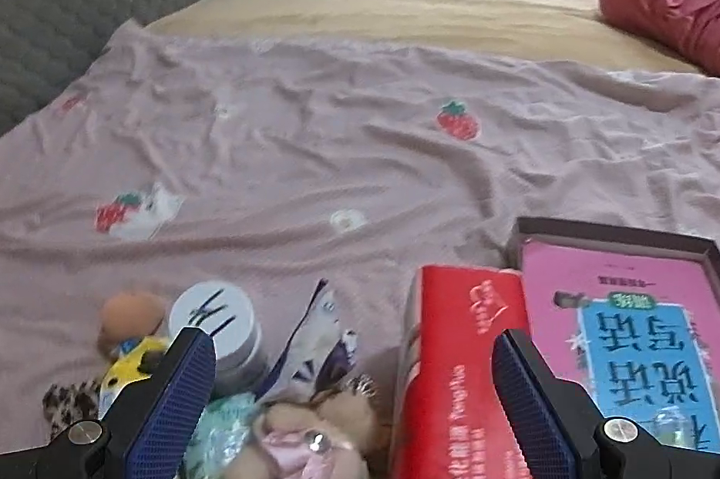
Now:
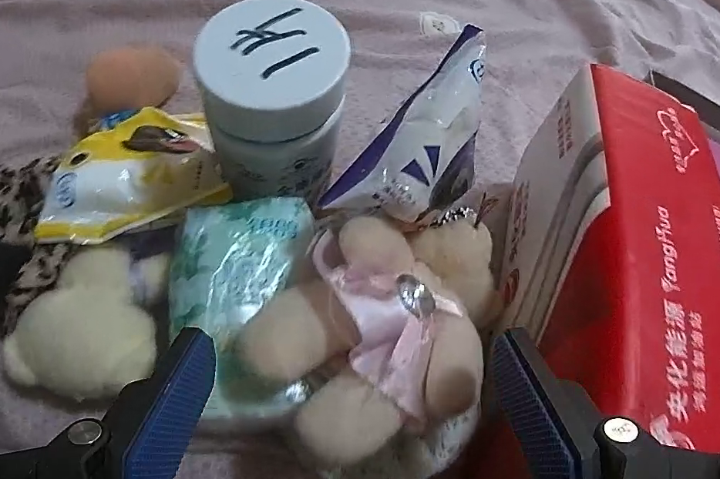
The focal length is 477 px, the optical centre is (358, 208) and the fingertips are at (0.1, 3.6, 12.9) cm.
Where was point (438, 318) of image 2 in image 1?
[334, 451]
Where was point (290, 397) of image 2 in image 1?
out of view
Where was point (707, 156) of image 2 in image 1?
[513, 311]
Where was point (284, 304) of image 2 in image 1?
[245, 455]
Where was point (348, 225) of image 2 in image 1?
[270, 409]
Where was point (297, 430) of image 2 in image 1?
out of view
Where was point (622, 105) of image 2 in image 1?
[439, 296]
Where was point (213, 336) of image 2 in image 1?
[210, 476]
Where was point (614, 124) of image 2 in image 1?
[430, 314]
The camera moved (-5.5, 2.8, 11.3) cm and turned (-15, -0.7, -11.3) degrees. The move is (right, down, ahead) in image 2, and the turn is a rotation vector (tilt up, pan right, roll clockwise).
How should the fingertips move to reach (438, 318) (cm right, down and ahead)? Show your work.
Same point in image 1: (334, 451)
Lens distortion: too large to triangulate
Estimated depth: about 13.9 cm
Right of the camera = (x - centre x) * depth / focal length = (438 - 358) * 13.9 / 477 = 2.3 cm
Down from the camera = (y - centre y) * depth / focal length = (318 - 208) * 13.9 / 477 = 3.2 cm
From the fingertips = (right, down, depth) - fingertips = (2.3, 3.2, 13.9) - (0.1, 3.6, 12.9) = (2.2, -0.4, 1.0) cm
Between the fingers? maybe
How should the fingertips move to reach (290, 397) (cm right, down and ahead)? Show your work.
Same point in image 1: out of view, so can't triangulate
Estimated depth: about 13.4 cm
Right of the camera: about -2.0 cm
Down from the camera: about 5.7 cm
From the fingertips = (right, down, depth) - fingertips = (-2.0, 5.7, 13.4) - (0.1, 3.6, 12.9) = (-2.1, 2.1, 0.5) cm
Between the fingers? no
